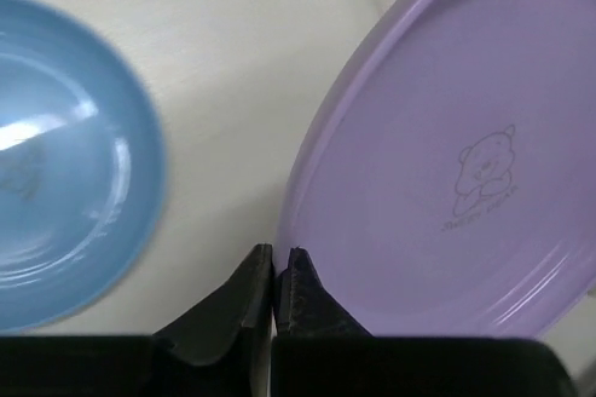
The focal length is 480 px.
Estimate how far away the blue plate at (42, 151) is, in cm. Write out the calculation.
Real size ≈ 18.8 cm
Edges: (42, 5), (42, 322)
Size in pixels = 322 - 5 = 317 px
Distance from the camera = focal length * real size / size in pixels = 480 * 18.8 / 317 = 28.5 cm
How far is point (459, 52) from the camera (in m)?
0.148
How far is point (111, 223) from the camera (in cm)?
30.9
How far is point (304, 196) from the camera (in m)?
0.130
